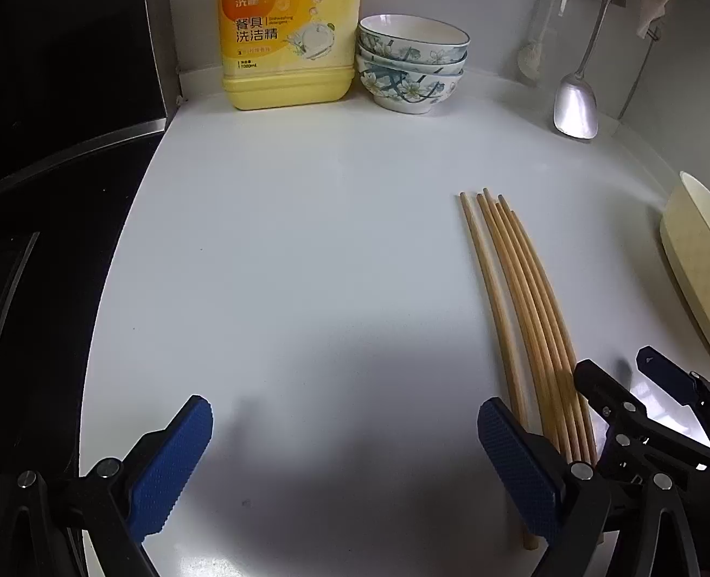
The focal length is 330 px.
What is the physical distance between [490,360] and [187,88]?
42.7cm

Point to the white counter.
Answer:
[302, 247]

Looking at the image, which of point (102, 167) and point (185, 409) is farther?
point (102, 167)

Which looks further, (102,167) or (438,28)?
(438,28)

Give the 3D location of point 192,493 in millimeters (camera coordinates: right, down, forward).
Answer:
(-71, 89, 113)

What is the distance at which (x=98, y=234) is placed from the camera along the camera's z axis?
0.193 m

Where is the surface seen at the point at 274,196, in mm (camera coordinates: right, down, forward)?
(-57, -66, 225)

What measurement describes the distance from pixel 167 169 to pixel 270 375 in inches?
8.23

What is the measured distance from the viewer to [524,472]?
7.2cm

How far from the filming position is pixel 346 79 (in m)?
0.307

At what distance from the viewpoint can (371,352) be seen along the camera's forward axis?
0.533ft

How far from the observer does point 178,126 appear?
28.7cm

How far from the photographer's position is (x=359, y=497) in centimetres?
12.1

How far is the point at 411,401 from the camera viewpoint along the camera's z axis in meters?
0.149

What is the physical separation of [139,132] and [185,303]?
0.250 metres

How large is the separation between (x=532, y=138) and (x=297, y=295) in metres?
0.366

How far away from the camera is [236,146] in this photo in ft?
0.863
